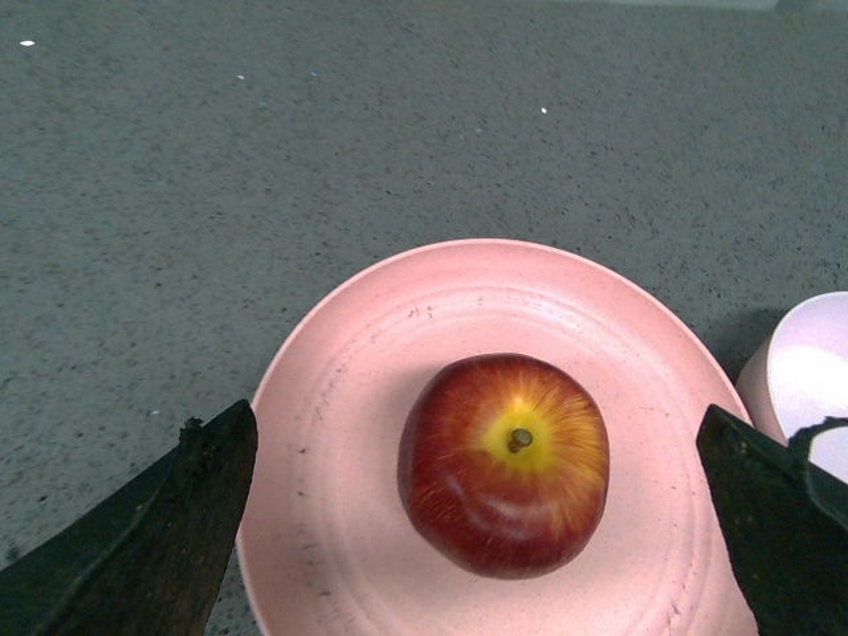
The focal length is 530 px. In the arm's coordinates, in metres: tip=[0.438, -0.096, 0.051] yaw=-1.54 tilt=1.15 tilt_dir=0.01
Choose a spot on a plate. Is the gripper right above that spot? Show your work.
Plate: at (334, 559)
Going straight down, the gripper lands at: (435, 537)
Gap right in the picture ≈ -0.036 m
Gap up in the picture ≈ 0.003 m
Picture right, in the arm's axes = (cos(yaw), sin(yaw)) = (cos(-1.54), sin(-1.54)) = (0.031, -1.000)
Picture up, in the arm's axes = (-sin(yaw), cos(yaw)) = (1.000, 0.031)
Move = gap right × picture right + gap up × picture up = -0.036 × (0.031, -1.000) + 0.003 × (1.000, 0.031) = (0.002, 0.036) m
New position = tip + move = (0.438, -0.096) + (0.002, 0.036) = (0.440, -0.060) m
Distance to move = √(0.002² + 0.036²) = 0.036 m
Lined up (within 0.02 m)? 0.036 ≥ 0.02, so no
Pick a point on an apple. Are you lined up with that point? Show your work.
Apple: at (505, 453)
Going straight down, the gripper lands at: (435, 537)
Gap right in the picture ≈ 0.022 m
Gap up in the picture ≈ 0.022 m
Picture right, in the arm's axes = (cos(yaw), sin(yaw)) = (cos(-1.54), sin(-1.54)) = (0.031, -1.000)
Picture up, in the arm's axes = (-sin(yaw), cos(yaw)) = (1.000, 0.031)
Move = gap right × picture right + gap up × picture up = 0.022 × (0.031, -1.000) + 0.022 × (1.000, 0.031) = (0.023, -0.021) m
New position = tip + move = (0.438, -0.096) + (0.023, -0.021) = (0.461, -0.117) m
Distance to move = √(0.023² + (-0.021)²) = 0.031 m
Lined up (within 0.02 m)? 0.031 ≥ 0.02, so no
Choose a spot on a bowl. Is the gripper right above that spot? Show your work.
Bowl: at (793, 383)
Going straight down, the gripper lands at: (435, 537)
Gap right in the picture ≈ 0.192 m
Gap up in the picture ≈ 0.093 m
Picture right, in the arm's axes = (cos(yaw), sin(yaw)) = (cos(-1.54), sin(-1.54)) = (0.031, -1.000)
Picture up, in the arm's axes = (-sin(yaw), cos(yaw)) = (1.000, 0.031)
Move = gap right × picture right + gap up × picture up = 0.192 × (0.031, -1.000) + 0.093 × (1.000, 0.031) = (0.099, -0.189) m
New position = tip + move = (0.438, -0.096) + (0.099, -0.189) = (0.537, -0.285) m
Distance to move = √(0.099² + (-0.189)²) = 0.213 m
Lined up (within 0.02 m)? 0.213 ≥ 0.02, so no
